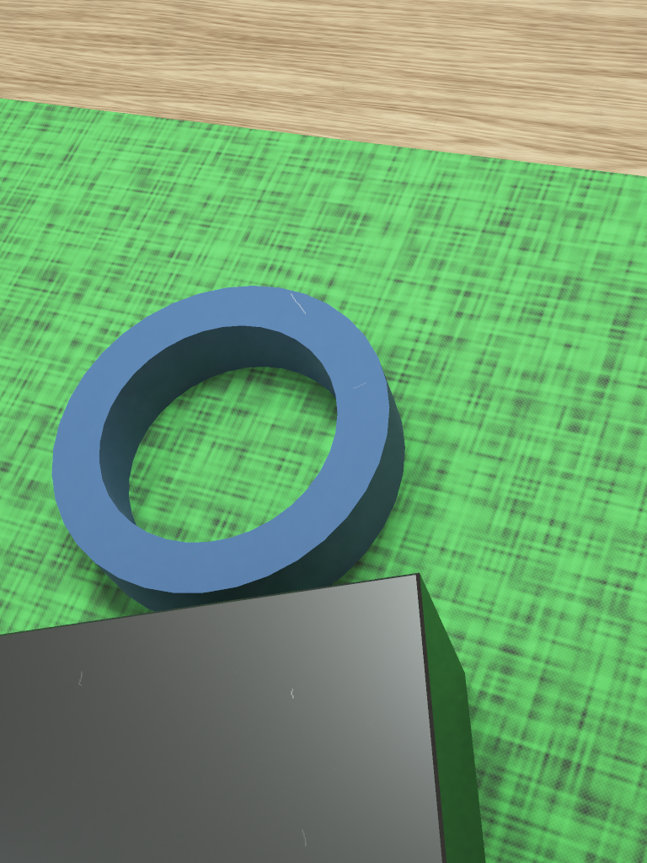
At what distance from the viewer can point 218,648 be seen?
27.9cm

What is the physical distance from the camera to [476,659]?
0.34 m

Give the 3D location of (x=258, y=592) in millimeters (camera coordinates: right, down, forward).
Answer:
(-19, 46, 344)

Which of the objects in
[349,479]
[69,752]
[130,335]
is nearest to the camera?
[69,752]

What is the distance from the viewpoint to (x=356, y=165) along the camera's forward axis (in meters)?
0.44

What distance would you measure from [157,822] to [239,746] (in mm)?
24

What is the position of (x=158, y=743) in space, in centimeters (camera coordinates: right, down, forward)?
(-3.7, 7.0, 27.1)

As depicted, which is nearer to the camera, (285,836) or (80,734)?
(285,836)

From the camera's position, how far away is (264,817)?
256 millimetres

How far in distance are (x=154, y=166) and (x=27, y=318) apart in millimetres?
78

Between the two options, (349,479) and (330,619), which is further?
(349,479)

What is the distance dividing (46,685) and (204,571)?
2.72 inches

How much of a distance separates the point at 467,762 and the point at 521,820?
0.88 inches

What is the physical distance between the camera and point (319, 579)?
0.35 m

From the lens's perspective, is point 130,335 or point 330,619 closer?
point 330,619

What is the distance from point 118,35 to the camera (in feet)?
4.96

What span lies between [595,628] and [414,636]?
0.08m

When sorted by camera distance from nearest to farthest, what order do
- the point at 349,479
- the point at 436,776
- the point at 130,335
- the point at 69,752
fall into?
the point at 436,776 < the point at 69,752 < the point at 349,479 < the point at 130,335

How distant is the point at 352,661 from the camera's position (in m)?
0.27

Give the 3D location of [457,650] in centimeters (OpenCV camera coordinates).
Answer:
(3.7, 6.1, 33.8)

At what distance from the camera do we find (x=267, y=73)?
1406 mm

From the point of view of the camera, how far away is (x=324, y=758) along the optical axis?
0.26 meters

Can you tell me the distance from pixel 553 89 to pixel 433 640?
43.44 inches
